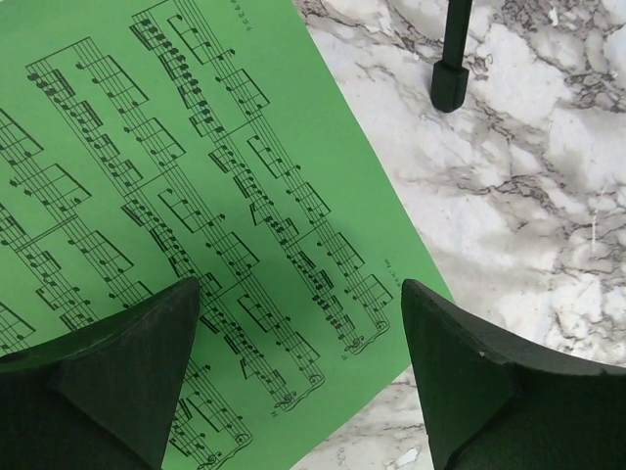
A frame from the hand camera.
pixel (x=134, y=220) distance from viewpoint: 0.14 m.
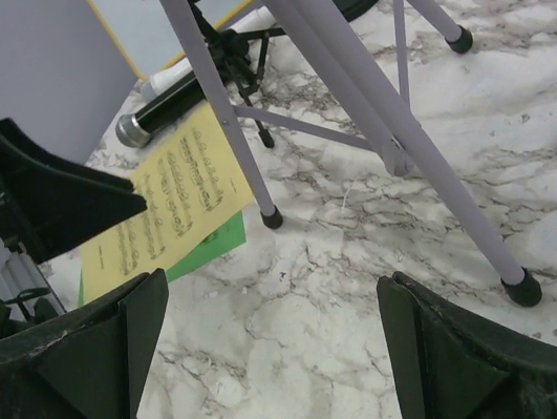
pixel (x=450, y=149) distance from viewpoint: 0.35 m.
